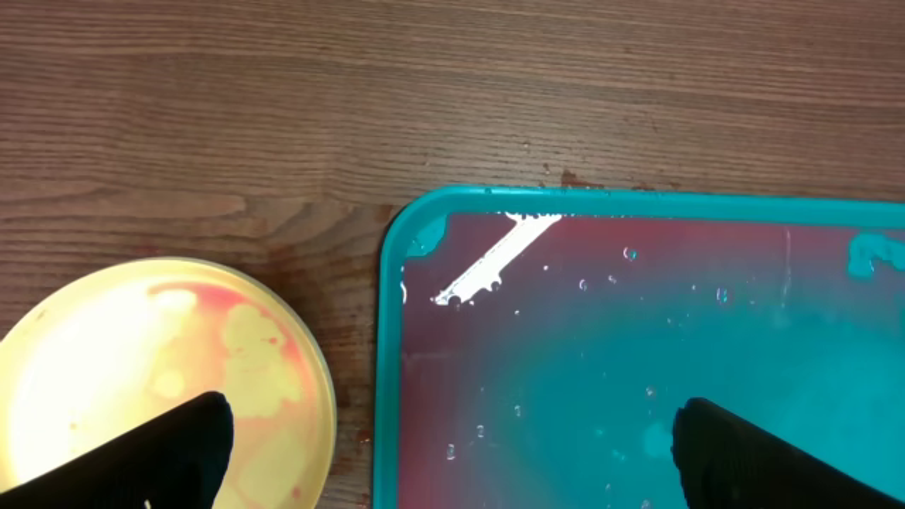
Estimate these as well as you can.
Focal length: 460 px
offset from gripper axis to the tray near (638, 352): Right by 121 millimeters; down by 118 millimeters.
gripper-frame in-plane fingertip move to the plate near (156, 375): Left by 176 millimeters; down by 109 millimeters.
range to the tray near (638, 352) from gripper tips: 241 millimeters.
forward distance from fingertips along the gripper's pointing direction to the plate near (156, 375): 139 millimeters.
